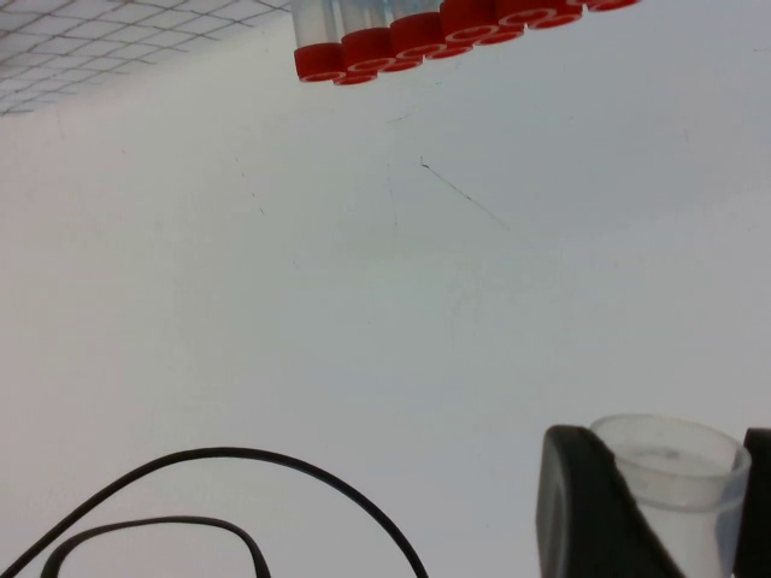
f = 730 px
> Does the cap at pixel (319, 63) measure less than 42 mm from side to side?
Yes.
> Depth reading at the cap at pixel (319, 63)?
Roughly 421 mm.
